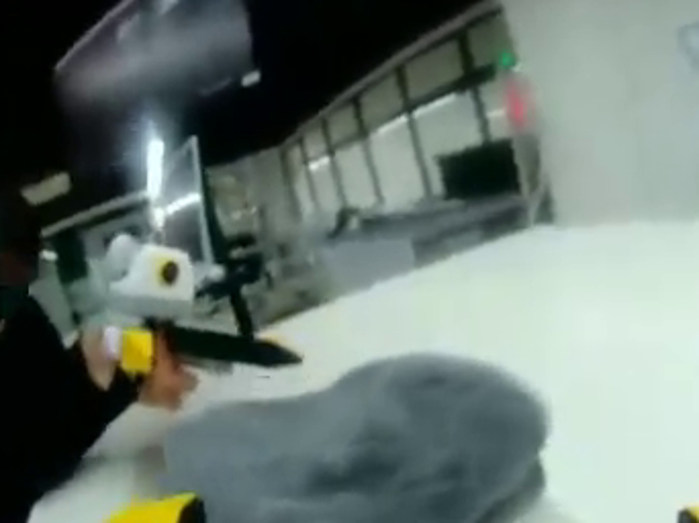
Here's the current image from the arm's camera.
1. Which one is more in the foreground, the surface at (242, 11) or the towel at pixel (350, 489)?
The towel at pixel (350, 489) is in front.
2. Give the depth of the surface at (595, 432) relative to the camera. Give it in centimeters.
Its depth is about 22.6cm.
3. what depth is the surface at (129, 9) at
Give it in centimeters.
Estimated at 72.2cm.
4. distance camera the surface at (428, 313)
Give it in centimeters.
Its depth is about 60.0cm.
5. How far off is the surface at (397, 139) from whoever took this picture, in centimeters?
477.9cm, roughly.
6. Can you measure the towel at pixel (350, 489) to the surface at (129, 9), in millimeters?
It comes to 973mm.
